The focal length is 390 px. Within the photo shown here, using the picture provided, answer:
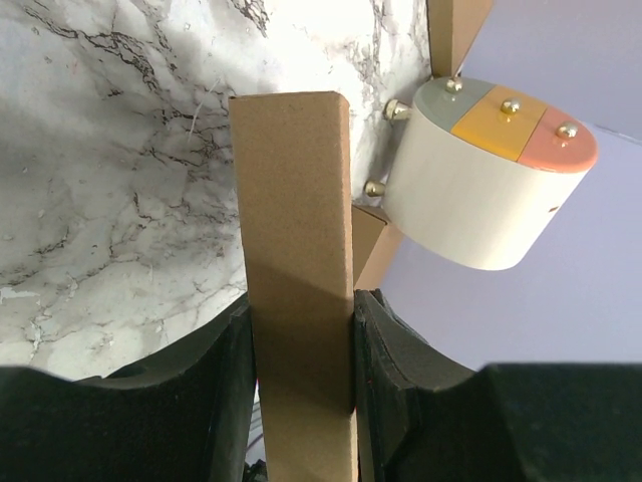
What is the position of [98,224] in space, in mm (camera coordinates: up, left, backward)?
(12, 126, -217)

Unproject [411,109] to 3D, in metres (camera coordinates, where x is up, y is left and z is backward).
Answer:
(0.176, -0.113, -0.507)

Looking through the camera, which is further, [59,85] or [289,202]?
[59,85]

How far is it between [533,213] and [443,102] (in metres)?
0.178

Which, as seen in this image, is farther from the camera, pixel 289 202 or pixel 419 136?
pixel 419 136

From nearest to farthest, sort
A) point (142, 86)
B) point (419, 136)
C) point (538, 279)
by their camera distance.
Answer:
point (142, 86)
point (419, 136)
point (538, 279)

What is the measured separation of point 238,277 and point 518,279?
57.7 cm

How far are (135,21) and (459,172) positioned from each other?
381 mm

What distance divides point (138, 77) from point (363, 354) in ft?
0.591

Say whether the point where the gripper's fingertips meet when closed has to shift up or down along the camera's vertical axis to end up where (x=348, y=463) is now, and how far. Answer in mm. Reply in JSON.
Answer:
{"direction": "down", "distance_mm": 56}

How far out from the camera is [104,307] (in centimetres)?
25.1

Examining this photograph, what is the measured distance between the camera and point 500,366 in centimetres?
3.4

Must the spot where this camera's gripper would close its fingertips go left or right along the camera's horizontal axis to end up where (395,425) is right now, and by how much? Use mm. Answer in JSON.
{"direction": "right", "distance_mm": 18}

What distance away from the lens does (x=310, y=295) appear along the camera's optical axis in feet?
0.384

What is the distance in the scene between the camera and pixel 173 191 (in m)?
0.254

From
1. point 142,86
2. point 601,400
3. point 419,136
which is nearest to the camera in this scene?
point 601,400

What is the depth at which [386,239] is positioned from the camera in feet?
2.008

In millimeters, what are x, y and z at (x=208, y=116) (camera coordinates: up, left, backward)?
(82, 74, -250)

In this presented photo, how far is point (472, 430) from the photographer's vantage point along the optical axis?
0.122ft

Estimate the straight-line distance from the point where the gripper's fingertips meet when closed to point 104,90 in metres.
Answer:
0.138

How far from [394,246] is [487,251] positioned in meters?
0.216

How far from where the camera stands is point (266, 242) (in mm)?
113

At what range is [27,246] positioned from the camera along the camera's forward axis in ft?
0.616

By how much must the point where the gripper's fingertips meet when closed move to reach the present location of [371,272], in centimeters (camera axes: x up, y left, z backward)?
(-2.4, -8.2, -48.4)

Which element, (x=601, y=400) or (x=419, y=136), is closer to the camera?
(x=601, y=400)

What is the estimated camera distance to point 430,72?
0.608m

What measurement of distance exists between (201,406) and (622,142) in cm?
91.2
